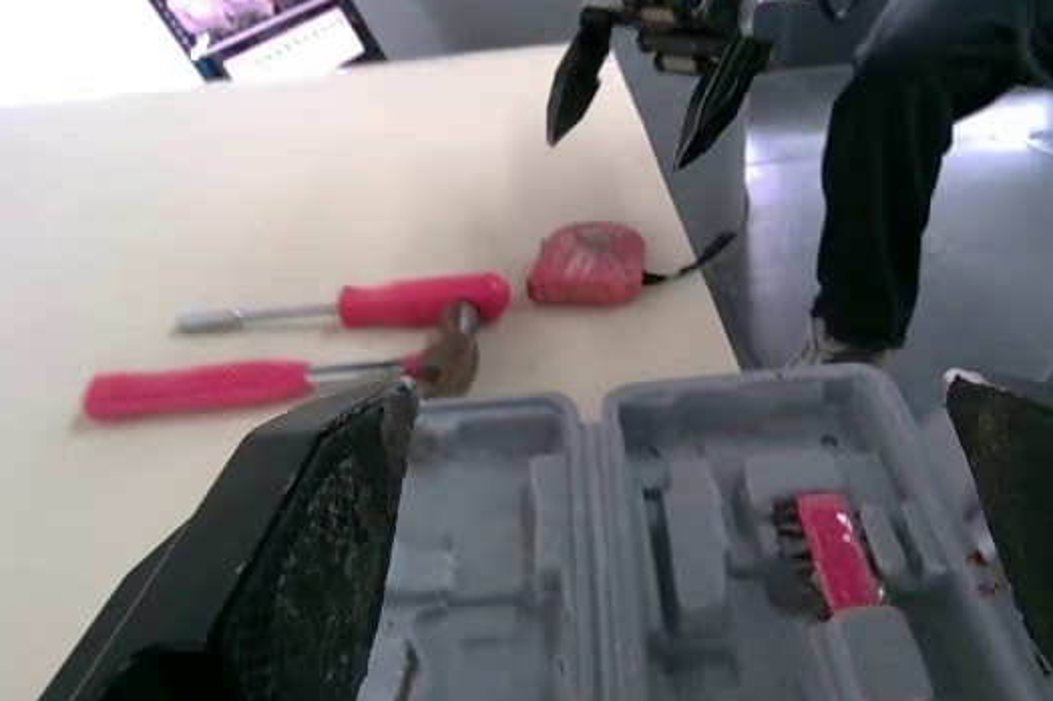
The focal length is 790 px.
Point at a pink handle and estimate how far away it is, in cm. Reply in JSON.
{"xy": [250, 382], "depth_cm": 35.9}
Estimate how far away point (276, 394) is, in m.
0.358
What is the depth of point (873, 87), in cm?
113.2
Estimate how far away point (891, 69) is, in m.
1.113
